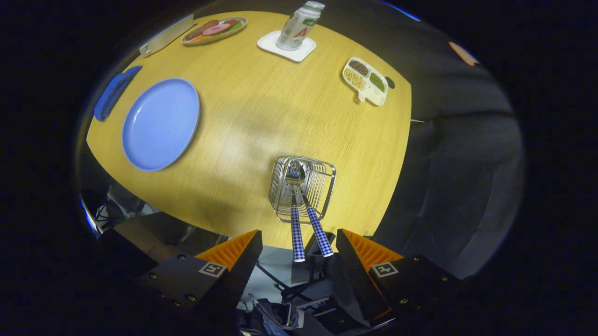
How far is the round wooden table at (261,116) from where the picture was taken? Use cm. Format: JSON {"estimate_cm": 27}
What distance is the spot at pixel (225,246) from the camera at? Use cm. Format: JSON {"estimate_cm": 10}
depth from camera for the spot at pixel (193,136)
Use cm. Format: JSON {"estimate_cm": 23}
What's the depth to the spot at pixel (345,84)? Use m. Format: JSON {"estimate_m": 0.32}
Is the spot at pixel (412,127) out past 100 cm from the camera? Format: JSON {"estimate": false}
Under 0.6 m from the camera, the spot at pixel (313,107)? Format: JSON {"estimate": true}
